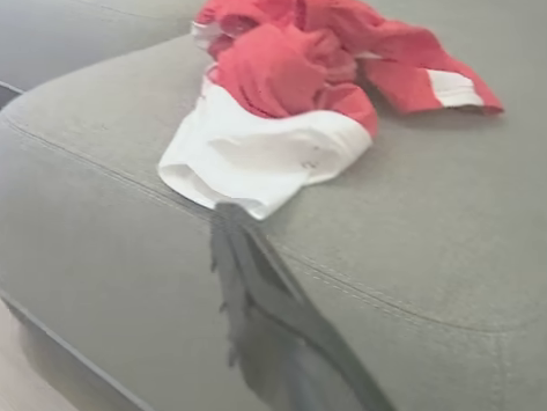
Q: distance between the spot at (483, 388) and the spot at (419, 145), in metres? Reply in plain English.

The spot at (419, 145) lies at a distance from the spot at (483, 388) of about 0.198 m.

Can you tell me which is farther away, the spot at (465, 87) or the spot at (308, 185)? Reply in plain English.

Seen from the camera, of the spot at (465, 87) and the spot at (308, 185) the further one is the spot at (465, 87).

the depth at the spot at (483, 388), in metres? Reply in plain English.

The spot at (483, 388) sits 0.389 m from the camera.

